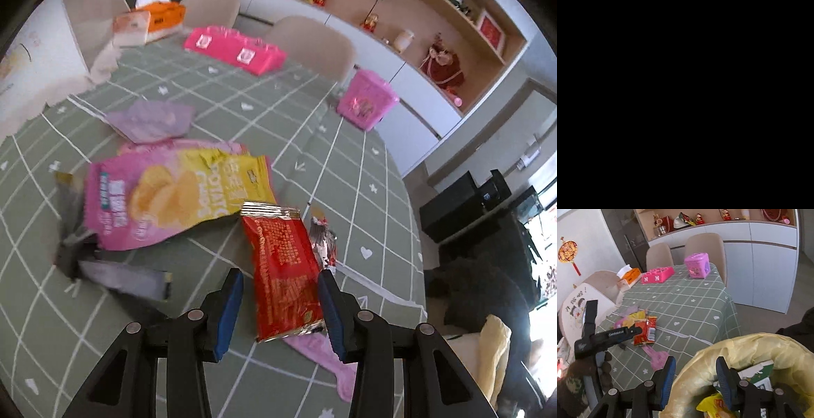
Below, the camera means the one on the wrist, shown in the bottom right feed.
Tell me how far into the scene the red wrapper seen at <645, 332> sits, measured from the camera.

~31.2 centimeters.

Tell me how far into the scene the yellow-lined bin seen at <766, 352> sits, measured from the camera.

~12.5 centimeters.

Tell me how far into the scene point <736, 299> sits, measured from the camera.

~134.7 centimeters.

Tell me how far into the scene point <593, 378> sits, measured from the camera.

~15.8 centimeters.

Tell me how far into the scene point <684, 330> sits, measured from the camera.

~30.3 centimeters.

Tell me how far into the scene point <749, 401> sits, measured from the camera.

~5.1 centimeters.

